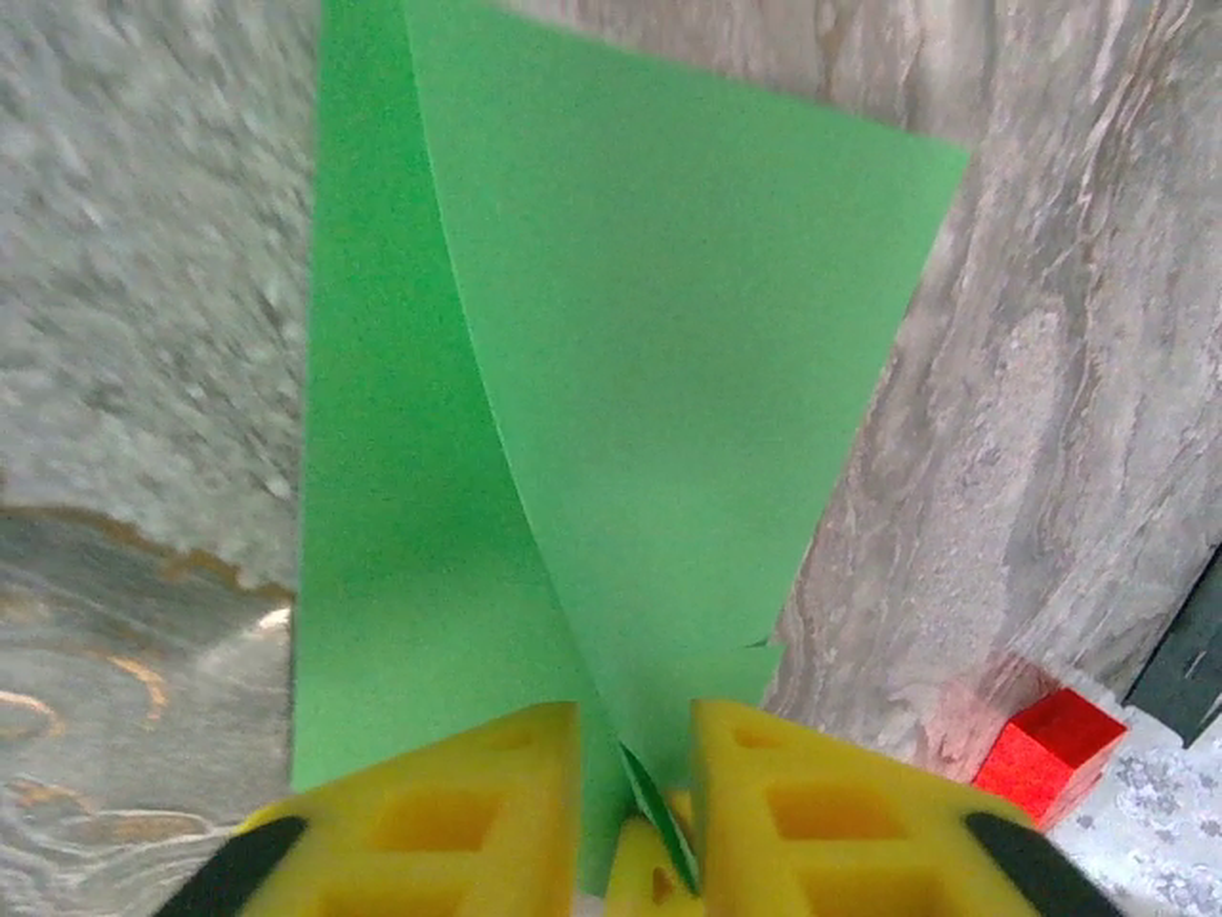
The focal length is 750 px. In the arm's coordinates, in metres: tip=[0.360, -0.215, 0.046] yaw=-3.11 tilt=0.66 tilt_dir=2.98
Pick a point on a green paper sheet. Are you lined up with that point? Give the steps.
Green paper sheet: pixel (617, 277)
Where the gripper would land, going straight down: (514, 610)
Gap right in the picture ≈ 0.019 m
Gap up in the picture ≈ 0.047 m
Picture right, in the arm's axes = (cos(yaw), sin(yaw)) = (cos(-3.11), sin(-3.11)) = (-1.000, -0.032)
Picture up, in the arm's axes = (-sin(yaw), cos(yaw)) = (0.032, -1.000)
Move = gap right × picture right + gap up × picture up = 0.019 × (-1.000, -0.032) + 0.047 × (0.032, -1.000) = (-0.017, -0.048) m
Target = tip + move = (0.360, -0.215) + (-0.017, -0.048) = (0.343, -0.263) m
Distance to move = √((-0.017)² + (-0.048)²) = 0.051 m
Lined up (within 0.02 m)? 0.051 ≥ 0.02, so no
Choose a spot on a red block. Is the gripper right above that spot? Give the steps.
Red block: pixel (1051, 753)
Where the gripper would land, going straight down: (514, 610)
Gap right in the picture ≈ 0.238 m
Gap up in the picture ≈ -0.208 m
Picture right, in the arm's axes = (cos(yaw), sin(yaw)) = (cos(-3.11), sin(-3.11)) = (-1.000, -0.032)
Picture up, in the arm's axes = (-sin(yaw), cos(yaw)) = (0.032, -1.000)
Move = gap right × picture right + gap up × picture up = 0.238 × (-1.000, -0.032) + (-0.208) × (0.032, -1.000) = (-0.245, 0.200) m
Target = tip + move = (0.360, -0.215) + (-0.245, 0.200) = (0.115, -0.015) m
Distance to move = √((-0.245)² + 0.200²) = 0.316 m
Lined up (within 0.02 m)? 0.316 ≥ 0.02, so no
